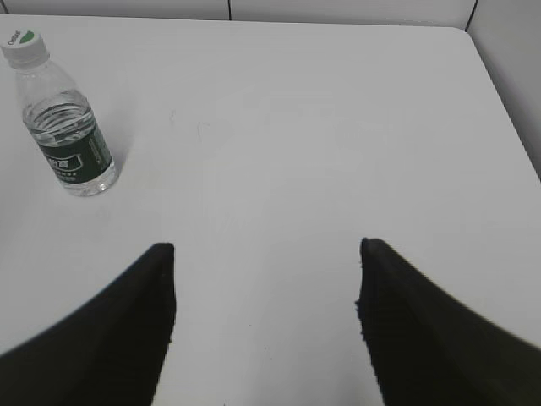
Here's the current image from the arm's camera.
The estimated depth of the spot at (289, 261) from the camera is 16 in.
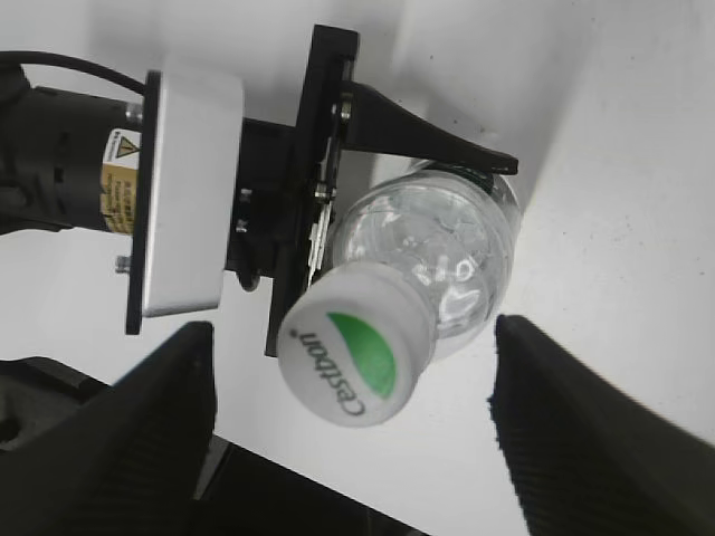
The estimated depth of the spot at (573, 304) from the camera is 10 in.
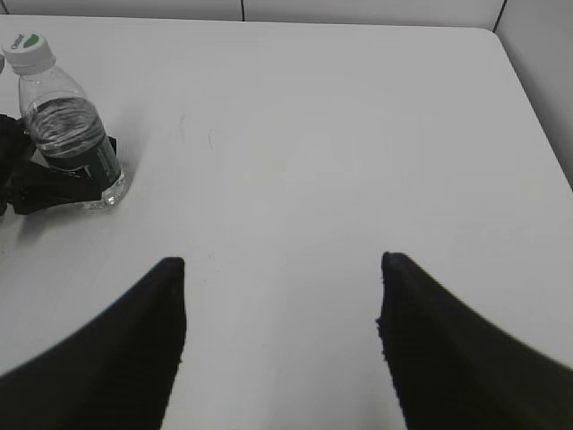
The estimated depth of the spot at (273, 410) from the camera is 13 in.
